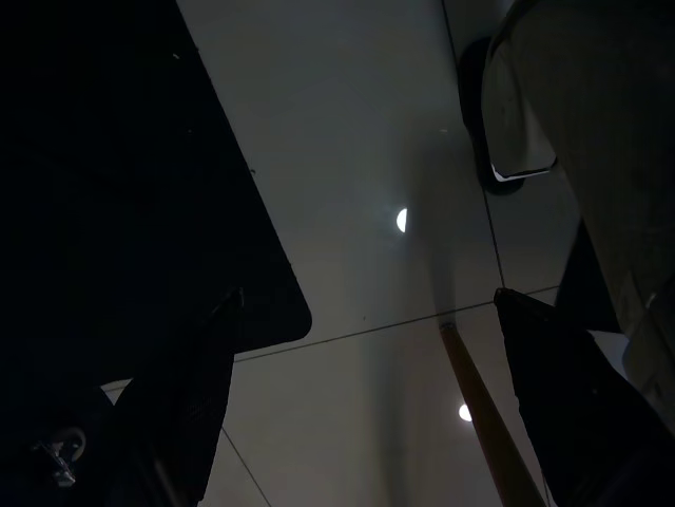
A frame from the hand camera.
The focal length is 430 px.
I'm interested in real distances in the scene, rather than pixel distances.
Between point <254, 338> and point <344, 357>, what's the distance?
Answer: 16.1 centimeters
Of point <462, 285> and point <529, 148>, which has the smaller depth?
Answer: point <529, 148>
Is point <344, 357> nearer than 100 centimeters to the camera or not? (Y/N)
Answer: Y
Measure how far point <371, 295> and point <529, 148> are from each other.
Answer: 46.0 centimeters
point <371, 295> or point <178, 128> nearer to camera
Answer: point <178, 128>
Which is nearest the camera out of point <254, 338> and point <476, 412>?
Answer: point <476, 412>
Distance between point <462, 285> and point <476, 412> please
Answer: 20.8 centimeters
